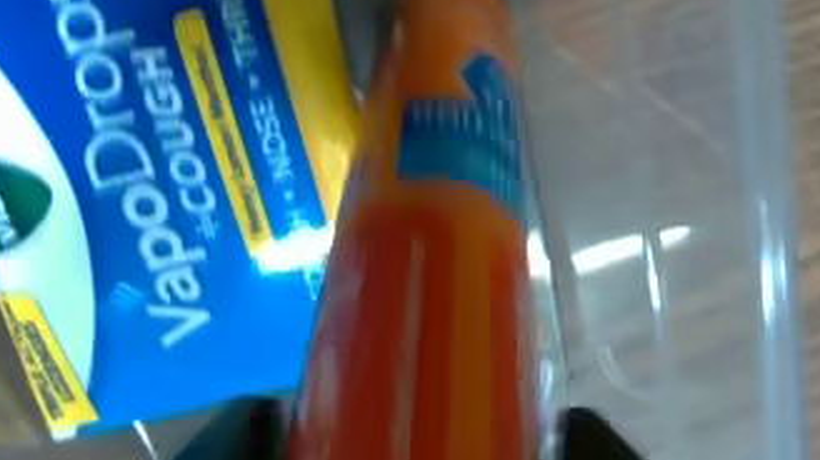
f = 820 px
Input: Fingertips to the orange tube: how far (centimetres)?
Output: 1.8 cm.
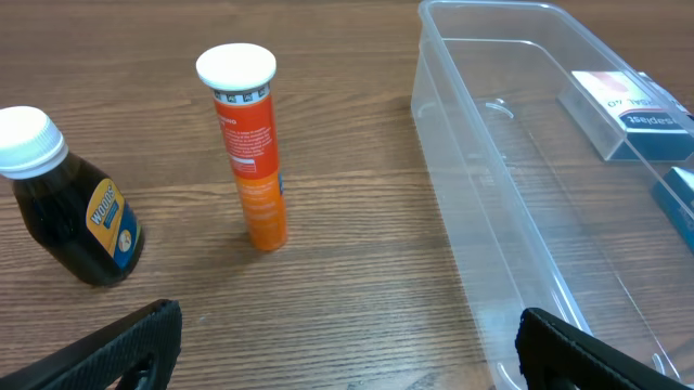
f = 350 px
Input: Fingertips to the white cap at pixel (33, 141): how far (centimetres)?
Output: 16.3 cm.
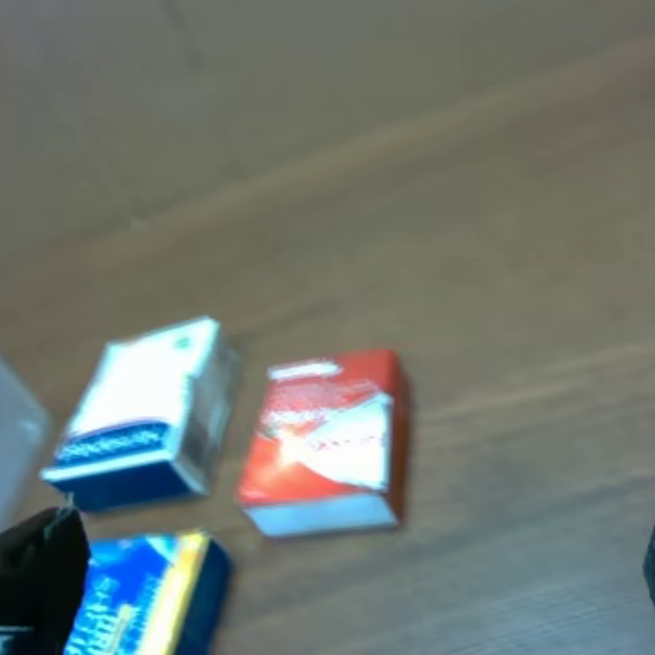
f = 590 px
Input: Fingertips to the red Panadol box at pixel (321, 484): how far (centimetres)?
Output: 16.7 cm.
